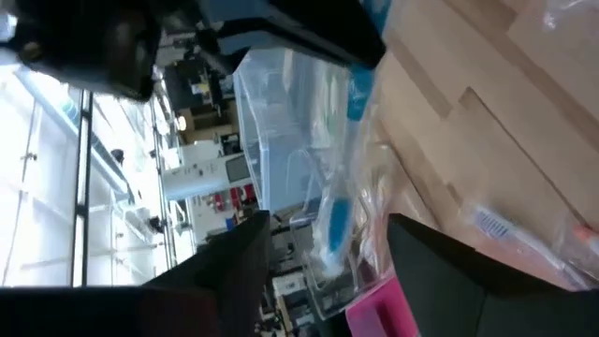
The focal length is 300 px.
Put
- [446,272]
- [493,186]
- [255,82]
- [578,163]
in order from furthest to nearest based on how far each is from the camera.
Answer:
[255,82], [493,186], [578,163], [446,272]

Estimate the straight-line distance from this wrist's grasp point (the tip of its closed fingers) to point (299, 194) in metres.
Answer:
0.422

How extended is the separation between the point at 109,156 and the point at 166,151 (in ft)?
2.691

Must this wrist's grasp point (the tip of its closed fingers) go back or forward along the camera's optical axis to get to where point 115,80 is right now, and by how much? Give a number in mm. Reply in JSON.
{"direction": "forward", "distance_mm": 19}

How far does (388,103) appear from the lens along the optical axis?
0.348 m

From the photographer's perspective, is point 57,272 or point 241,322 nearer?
point 241,322

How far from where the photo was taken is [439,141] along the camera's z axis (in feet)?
0.925

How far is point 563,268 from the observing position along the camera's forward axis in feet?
0.633

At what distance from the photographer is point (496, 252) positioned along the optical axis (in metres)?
0.246

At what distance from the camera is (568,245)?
0.189 m

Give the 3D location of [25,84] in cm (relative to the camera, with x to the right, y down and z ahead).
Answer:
(-295.4, -92.6, 320.7)

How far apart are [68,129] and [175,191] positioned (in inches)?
63.13

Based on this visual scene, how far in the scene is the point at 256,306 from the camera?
90mm

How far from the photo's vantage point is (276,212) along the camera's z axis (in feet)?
1.719

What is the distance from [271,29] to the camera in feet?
0.471

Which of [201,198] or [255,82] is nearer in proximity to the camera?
[255,82]

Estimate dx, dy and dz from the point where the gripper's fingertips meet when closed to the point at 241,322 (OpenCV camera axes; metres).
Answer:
(-0.025, 0.018, -0.035)

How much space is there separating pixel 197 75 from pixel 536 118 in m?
4.294

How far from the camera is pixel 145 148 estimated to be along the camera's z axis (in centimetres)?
464.4

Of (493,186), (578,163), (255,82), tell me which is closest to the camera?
(578,163)

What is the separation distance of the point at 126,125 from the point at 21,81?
1411mm

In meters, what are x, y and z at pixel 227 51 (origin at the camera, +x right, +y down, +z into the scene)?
(-0.040, -0.065, 0.162)

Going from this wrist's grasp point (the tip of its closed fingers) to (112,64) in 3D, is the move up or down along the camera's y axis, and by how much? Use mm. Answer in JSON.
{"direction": "up", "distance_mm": 64}

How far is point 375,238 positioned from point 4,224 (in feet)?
11.179

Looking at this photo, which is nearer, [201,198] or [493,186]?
[493,186]

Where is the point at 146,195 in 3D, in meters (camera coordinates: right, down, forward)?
(-2.331, 0.357, 4.518)

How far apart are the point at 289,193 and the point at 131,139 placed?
4.803 meters
